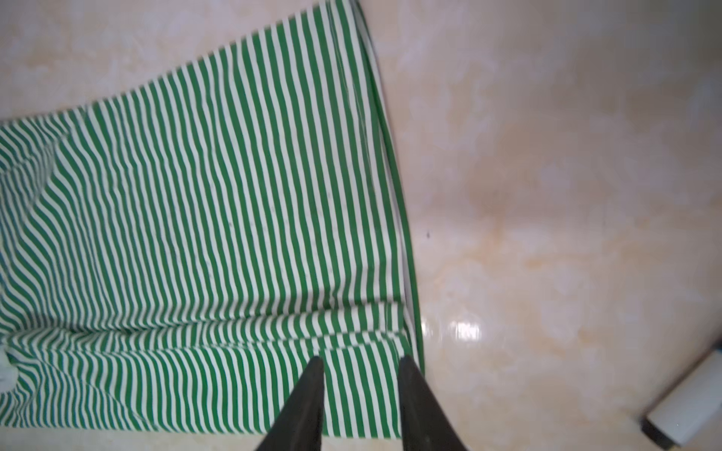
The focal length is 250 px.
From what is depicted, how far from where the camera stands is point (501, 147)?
0.525ft

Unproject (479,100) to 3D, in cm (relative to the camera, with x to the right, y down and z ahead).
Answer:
(7.6, -7.3, 15.9)

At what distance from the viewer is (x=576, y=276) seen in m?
0.161

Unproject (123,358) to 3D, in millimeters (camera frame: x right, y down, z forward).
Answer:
(-222, 118, 237)

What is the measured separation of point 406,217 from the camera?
176 mm

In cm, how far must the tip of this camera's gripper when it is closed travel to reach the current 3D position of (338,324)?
9.4

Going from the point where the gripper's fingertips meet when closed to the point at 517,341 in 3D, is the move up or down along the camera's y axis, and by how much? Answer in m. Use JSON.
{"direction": "down", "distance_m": 0.024}

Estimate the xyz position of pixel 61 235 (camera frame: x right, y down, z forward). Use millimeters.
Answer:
(-277, 8, 235)

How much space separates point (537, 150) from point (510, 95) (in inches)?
1.41

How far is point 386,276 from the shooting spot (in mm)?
183

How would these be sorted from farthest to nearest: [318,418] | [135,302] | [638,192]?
[135,302]
[638,192]
[318,418]

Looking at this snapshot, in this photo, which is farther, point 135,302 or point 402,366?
point 135,302

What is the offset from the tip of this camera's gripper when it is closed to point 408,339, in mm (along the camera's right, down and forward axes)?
(37, 27, 88)

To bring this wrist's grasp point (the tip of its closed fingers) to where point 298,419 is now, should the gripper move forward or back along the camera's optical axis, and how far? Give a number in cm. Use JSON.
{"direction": "back", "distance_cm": 3.0}

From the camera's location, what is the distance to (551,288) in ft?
0.540

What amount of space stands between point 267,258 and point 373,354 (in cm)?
10.6

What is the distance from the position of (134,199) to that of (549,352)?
0.338 m

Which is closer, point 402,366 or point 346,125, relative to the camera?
point 402,366

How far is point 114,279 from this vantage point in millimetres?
230

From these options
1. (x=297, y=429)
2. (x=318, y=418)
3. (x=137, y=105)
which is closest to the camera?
(x=297, y=429)

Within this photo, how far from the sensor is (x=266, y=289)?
20.2 centimetres

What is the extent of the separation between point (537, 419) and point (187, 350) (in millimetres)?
282

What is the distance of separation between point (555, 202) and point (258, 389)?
259 millimetres

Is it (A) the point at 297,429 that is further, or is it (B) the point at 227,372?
(B) the point at 227,372

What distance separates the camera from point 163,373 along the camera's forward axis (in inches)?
9.11

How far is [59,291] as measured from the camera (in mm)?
244

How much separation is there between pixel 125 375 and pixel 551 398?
1.190ft
